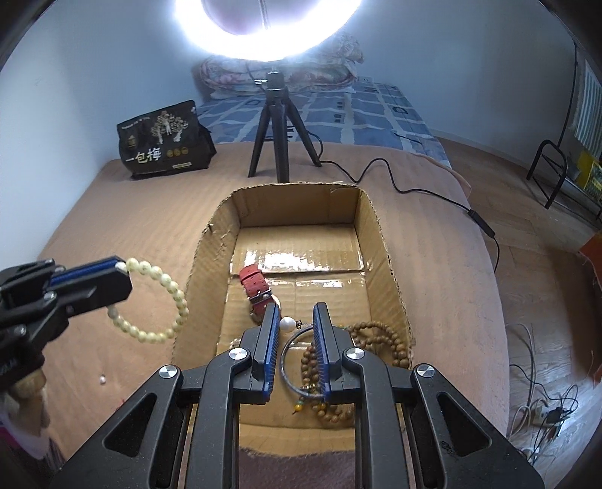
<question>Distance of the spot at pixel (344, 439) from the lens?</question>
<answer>~12.4 cm</answer>
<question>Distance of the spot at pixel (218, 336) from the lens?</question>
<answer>~21.4 cm</answer>
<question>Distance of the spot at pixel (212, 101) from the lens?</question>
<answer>~93.4 cm</answer>
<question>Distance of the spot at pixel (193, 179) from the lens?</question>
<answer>~42.0 cm</answer>
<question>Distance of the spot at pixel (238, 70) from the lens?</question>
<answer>~80.0 cm</answer>
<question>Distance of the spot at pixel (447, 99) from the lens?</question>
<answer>~102.1 cm</answer>
